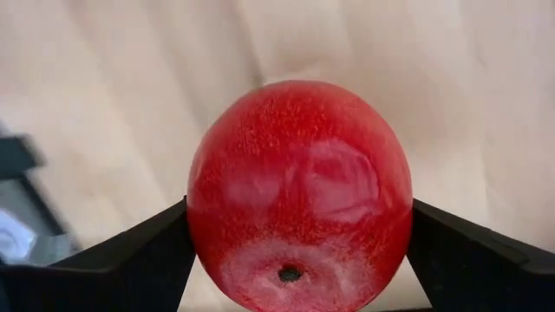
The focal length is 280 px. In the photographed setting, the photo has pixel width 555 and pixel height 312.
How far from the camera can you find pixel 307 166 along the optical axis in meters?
0.072

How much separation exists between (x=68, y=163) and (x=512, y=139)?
26.1cm

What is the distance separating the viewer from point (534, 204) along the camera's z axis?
0.138 meters

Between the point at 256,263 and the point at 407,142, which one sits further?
the point at 407,142

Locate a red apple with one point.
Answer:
(299,195)

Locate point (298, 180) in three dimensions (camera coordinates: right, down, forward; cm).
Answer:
(0.6, 0.6, 7.2)

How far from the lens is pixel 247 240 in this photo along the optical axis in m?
0.076

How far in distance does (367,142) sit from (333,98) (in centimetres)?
1.6

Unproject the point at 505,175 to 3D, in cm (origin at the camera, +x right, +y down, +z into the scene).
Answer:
(11.3, 0.9, 13.6)

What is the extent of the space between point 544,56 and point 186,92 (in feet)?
0.546

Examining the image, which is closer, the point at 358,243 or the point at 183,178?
the point at 358,243

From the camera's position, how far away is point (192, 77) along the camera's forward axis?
0.152 meters

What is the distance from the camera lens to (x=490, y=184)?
5.47 inches

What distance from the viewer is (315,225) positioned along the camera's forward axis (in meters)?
0.073

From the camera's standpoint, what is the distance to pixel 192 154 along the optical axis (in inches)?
6.64

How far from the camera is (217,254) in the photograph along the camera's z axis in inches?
3.21

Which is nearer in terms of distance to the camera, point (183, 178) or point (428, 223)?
point (428, 223)

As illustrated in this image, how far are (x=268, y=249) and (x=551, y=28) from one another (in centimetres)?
14.2
